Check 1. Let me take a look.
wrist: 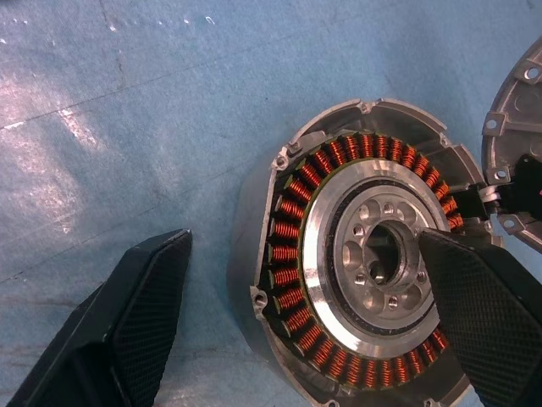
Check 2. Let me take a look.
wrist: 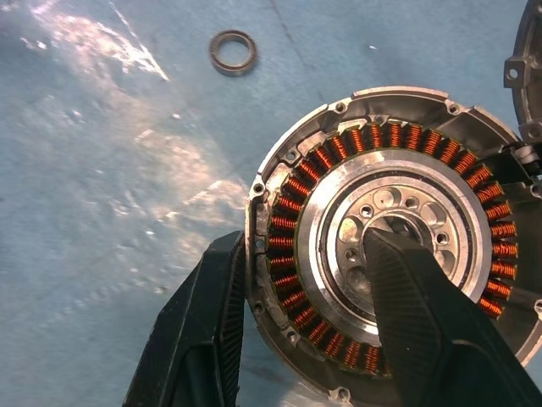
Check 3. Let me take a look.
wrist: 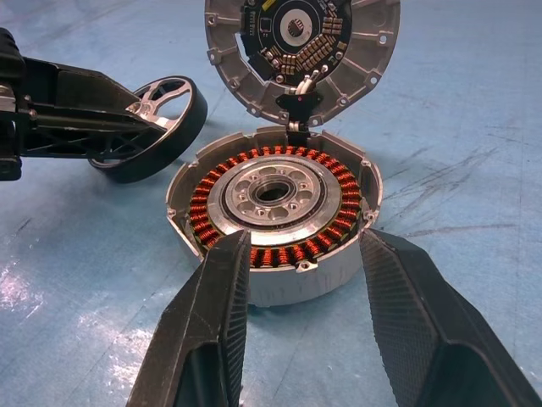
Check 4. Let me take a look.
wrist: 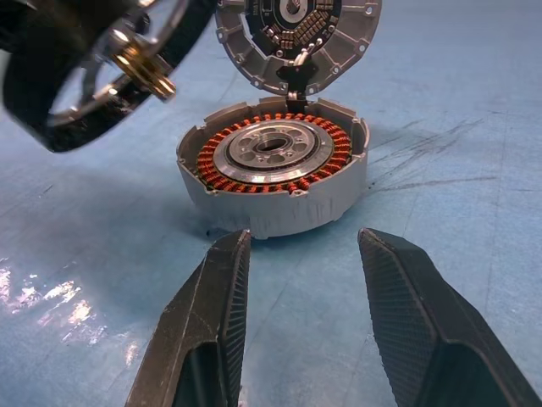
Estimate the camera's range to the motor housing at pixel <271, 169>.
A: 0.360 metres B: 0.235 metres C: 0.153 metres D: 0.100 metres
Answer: C
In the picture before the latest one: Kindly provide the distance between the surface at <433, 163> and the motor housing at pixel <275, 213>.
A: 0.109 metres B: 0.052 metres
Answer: A
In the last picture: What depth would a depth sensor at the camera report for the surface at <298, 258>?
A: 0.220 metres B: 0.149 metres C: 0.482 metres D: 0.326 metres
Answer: B
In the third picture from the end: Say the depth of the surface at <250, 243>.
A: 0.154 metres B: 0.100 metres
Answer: B
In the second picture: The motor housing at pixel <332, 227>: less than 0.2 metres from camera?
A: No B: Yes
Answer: B
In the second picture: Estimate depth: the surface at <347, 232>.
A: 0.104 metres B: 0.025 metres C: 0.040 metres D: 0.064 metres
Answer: A
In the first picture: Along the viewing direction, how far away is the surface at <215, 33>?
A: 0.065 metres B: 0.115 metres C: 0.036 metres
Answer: B
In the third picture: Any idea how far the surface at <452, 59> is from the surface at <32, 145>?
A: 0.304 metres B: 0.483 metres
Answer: A
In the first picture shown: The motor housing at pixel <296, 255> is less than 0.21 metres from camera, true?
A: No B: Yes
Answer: B
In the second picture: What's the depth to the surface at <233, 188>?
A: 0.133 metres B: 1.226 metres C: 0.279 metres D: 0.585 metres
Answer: A
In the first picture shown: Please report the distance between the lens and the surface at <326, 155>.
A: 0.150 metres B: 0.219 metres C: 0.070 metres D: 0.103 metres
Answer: D
